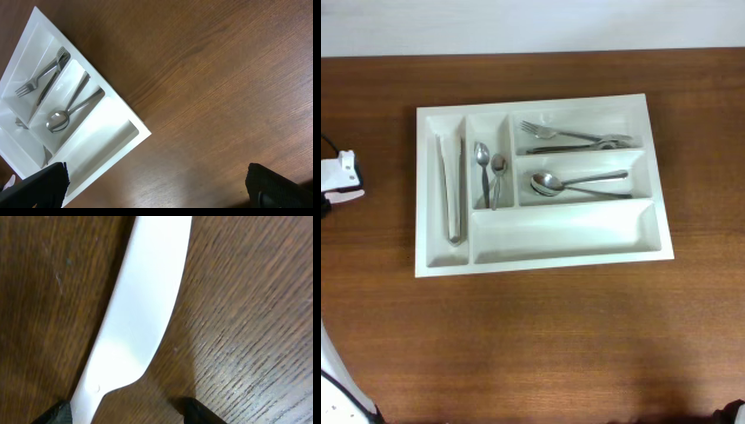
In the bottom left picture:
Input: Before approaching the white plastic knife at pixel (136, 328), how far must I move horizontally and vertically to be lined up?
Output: 0.1 inches to the right and 1.6 inches up
